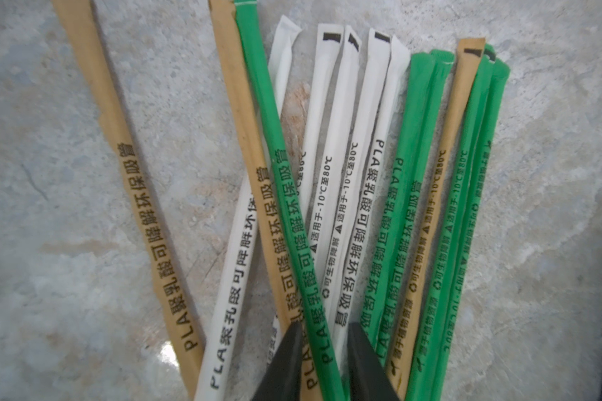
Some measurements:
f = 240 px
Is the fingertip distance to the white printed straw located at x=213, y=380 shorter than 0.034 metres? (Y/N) N
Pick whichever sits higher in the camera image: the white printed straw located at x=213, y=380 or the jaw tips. the jaw tips
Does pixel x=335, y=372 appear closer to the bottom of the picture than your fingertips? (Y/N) Y
